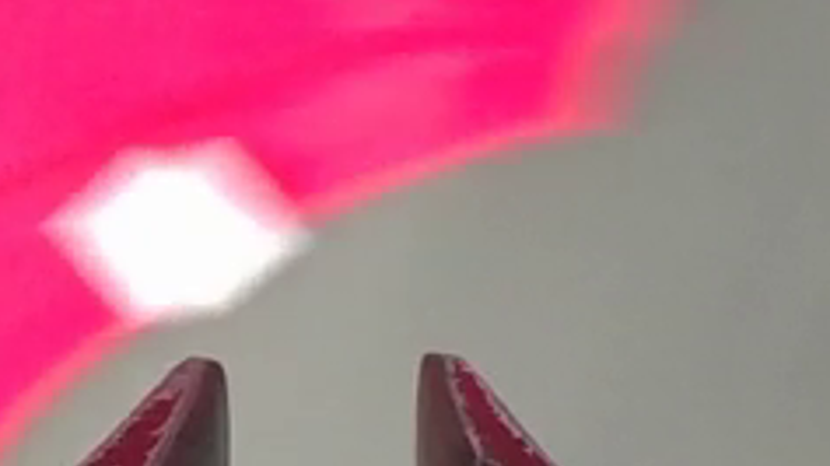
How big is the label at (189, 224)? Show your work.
Actual size ≈ 4.3 cm
Opposite edges: (104, 296), (257, 168)
Size in pixels = √((257 - 104)² + (296 - 168)²) = 199 px
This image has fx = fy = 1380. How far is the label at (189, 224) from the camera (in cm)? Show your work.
Distance = focal length × actual size / size in pixels = 1380 × 4.3 / 199 = 29.8 cm
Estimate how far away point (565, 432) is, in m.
0.311
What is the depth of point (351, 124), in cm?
29.2
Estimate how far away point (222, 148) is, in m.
0.289
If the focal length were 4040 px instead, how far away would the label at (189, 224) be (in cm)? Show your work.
Distance = focal length × actual size / size in pixels = 4040 × 4.3 / 199 = 87.3 cm
